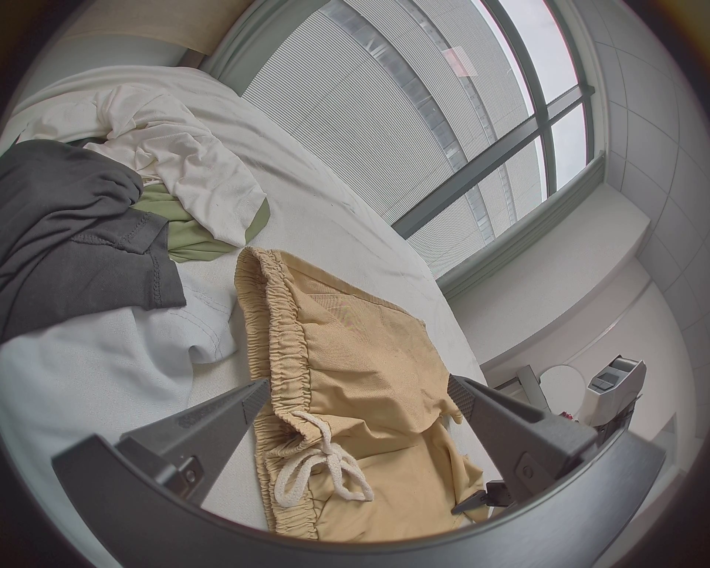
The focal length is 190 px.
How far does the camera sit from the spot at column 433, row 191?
1283 millimetres
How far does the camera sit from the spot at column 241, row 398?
63 millimetres
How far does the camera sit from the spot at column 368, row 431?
144 millimetres
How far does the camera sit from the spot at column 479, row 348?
1633 millimetres
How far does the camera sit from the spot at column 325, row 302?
243 millimetres
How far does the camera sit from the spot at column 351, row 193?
925 millimetres
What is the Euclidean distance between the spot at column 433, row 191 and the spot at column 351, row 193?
745 millimetres
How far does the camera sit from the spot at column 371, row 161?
1062 millimetres
